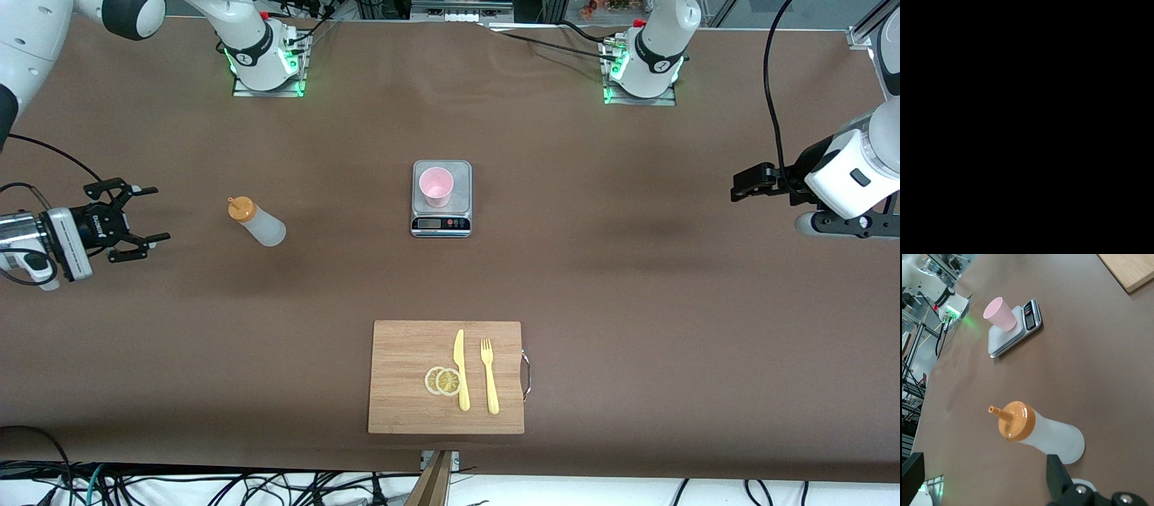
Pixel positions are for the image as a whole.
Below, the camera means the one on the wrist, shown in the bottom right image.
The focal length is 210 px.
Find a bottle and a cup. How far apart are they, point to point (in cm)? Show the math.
Bottle: pixel (1043, 430), depth ≈ 28.6 cm
Cup: pixel (1000, 313), depth ≈ 59.3 cm
Difference in the image plane ≈ 26.7 cm
Depth difference = 59.3 - 28.6 = 30.7 cm
Straight-line distance = √(difference in the image plane² + depth difference²) = √(26.7² + 30.7²) = 40.7 cm
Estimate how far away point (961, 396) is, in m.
0.76
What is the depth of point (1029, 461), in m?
0.43
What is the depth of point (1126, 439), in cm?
32.1
